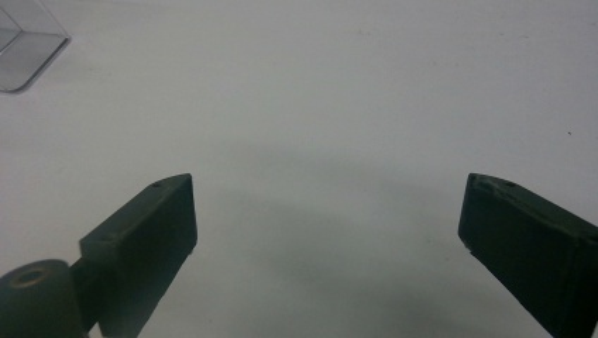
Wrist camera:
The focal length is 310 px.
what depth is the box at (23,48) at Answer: roughly 21 cm
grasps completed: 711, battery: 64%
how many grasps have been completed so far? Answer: 711 grasps have been completed so far.
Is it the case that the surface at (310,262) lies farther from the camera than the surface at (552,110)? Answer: no
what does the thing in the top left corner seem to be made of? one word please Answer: plastic
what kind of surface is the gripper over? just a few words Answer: a plain whitish-grey surface
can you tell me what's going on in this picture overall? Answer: two dark gripper fingers reach in from the lower left and right, spread apart with nothing between them. below them is a plain, pale surface with a few faint specks and soft shadows. part of a see-through container shows in the top left corner.
